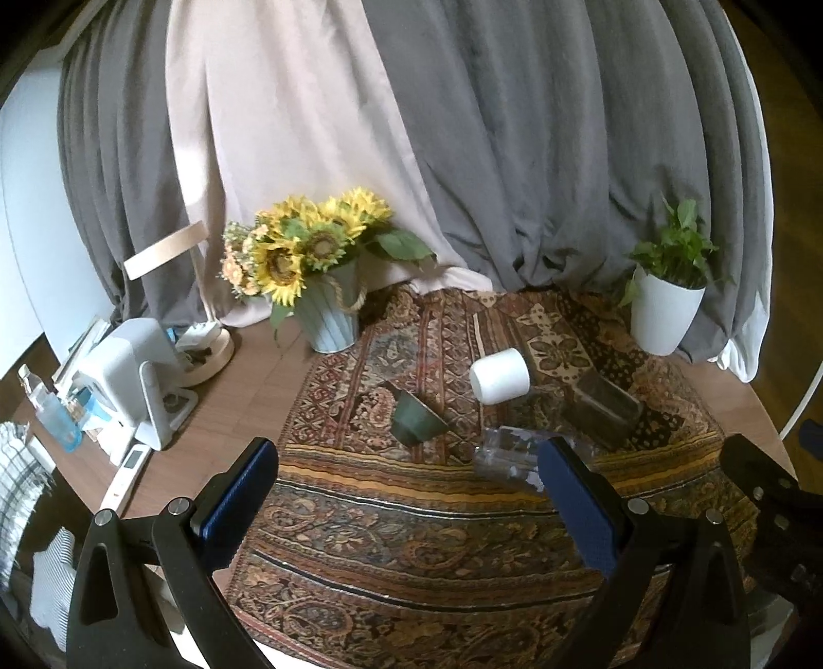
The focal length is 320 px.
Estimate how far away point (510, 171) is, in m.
0.441
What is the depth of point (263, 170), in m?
0.482
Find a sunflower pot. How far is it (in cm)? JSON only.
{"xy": [329, 309], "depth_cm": 49.9}
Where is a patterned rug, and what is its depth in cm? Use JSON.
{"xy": [412, 515], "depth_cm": 30.4}
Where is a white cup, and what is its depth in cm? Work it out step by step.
Location: (499, 374)
Opposite edges: (491, 354), (507, 401)
Apparent size = sqrt((507 - 491)^2 + (401 - 354)^2) = 50 px
True size: about 6.5 cm
Distance = focal length * true size / apparent size = 320 * 6.5 / 50 = 41.6 cm
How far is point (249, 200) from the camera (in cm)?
51.5
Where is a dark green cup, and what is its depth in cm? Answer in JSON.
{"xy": [417, 418], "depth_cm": 35.2}
